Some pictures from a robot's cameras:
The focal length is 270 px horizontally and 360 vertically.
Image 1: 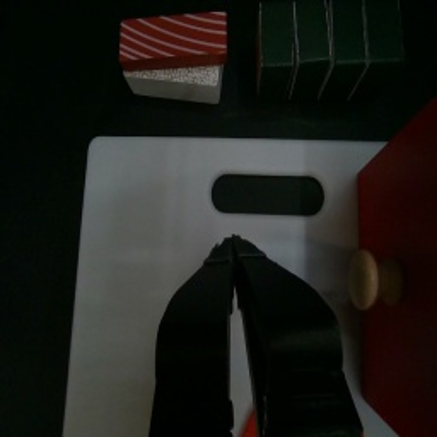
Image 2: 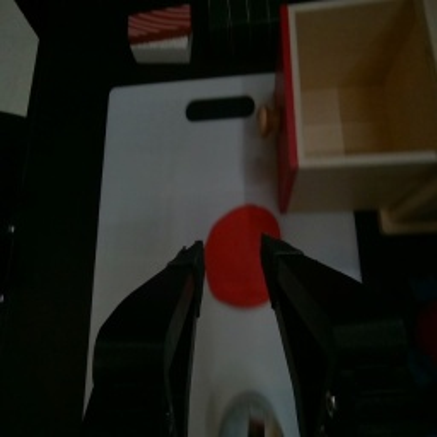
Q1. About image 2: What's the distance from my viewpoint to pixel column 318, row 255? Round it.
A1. 26 centimetres

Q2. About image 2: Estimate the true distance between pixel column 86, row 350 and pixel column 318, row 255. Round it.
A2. 24 centimetres

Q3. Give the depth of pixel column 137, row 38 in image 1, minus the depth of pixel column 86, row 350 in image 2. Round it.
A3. -7 centimetres

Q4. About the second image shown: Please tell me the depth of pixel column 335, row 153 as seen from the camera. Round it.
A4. 28 centimetres

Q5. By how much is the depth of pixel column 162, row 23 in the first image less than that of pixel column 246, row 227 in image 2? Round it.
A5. 7 centimetres

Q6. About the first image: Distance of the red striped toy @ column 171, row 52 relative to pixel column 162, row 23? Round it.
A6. 2 centimetres

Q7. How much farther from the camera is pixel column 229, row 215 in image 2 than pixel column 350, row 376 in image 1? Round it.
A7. 9 centimetres

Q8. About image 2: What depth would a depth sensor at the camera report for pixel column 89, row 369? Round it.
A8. 26 centimetres

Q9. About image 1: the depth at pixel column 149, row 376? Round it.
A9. 20 centimetres

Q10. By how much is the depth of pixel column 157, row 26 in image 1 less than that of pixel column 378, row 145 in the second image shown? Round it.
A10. 8 centimetres

